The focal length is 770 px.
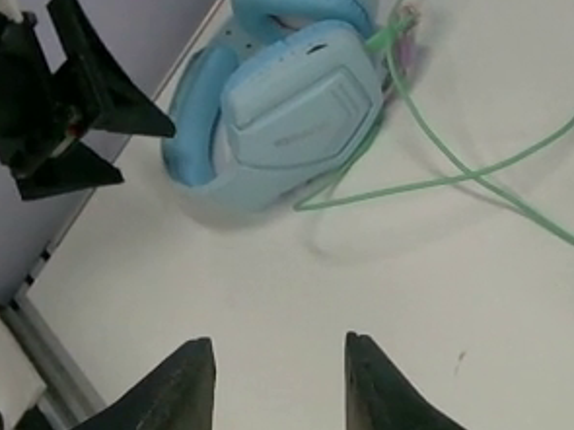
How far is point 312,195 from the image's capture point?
1.818ft

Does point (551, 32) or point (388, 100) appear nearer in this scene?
point (551, 32)

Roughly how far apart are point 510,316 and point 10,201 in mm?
535

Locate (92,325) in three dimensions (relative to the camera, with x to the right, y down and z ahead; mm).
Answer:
(-166, 95, 656)

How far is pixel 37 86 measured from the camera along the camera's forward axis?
49.3cm

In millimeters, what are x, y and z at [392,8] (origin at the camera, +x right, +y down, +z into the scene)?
(80, -155, 587)

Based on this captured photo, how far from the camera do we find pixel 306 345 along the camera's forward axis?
500 mm

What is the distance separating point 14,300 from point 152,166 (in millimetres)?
217

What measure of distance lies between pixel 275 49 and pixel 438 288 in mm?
184

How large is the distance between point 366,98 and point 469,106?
67 mm

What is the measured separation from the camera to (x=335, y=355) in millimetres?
481

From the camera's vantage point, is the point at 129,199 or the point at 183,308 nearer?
the point at 183,308

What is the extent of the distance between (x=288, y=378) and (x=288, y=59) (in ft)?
0.670

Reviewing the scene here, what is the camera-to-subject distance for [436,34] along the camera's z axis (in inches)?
21.52

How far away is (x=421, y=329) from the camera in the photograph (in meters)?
0.450

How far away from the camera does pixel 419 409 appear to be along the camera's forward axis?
10.1 cm

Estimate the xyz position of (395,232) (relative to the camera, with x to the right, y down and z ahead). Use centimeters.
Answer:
(7.0, 1.2, 49.4)

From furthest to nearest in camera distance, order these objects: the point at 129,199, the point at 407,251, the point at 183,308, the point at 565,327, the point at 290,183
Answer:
the point at 129,199, the point at 183,308, the point at 290,183, the point at 407,251, the point at 565,327

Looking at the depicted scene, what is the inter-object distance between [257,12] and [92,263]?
277 mm

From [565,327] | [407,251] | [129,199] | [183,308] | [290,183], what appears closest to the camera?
[565,327]

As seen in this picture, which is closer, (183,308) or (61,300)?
(183,308)

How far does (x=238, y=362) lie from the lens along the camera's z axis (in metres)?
0.531

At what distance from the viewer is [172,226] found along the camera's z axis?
644mm
